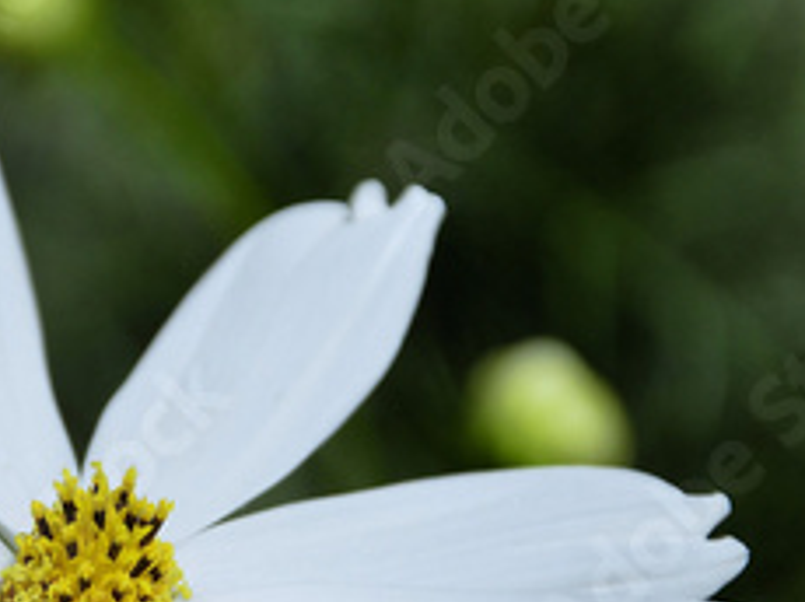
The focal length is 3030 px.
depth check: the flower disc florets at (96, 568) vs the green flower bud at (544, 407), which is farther The green flower bud.
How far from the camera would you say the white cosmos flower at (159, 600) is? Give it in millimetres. Around 158 millimetres.
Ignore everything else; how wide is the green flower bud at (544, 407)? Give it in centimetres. Around 1.1 centimetres.
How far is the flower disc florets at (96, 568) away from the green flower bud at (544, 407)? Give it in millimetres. Around 58 millimetres.
